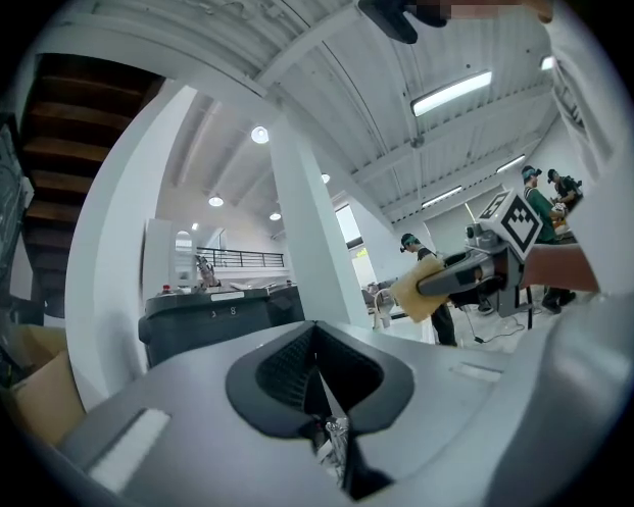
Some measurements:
> Which one is closer up, pixel (380, 210) or pixel (278, 212)?
pixel (380, 210)
> Can you tell how far pixel (426, 137) is from the camera?
around 1.61m
> I'm checking: pixel (381, 262) further than 4m from the camera?
yes
> What distance separates pixel (259, 213) from the camera?
around 6.12m
> Give me the range from the camera to pixel (361, 141).
around 1.76m
> how far is pixel (426, 137) from pixel (381, 262) in real life
around 4.41m
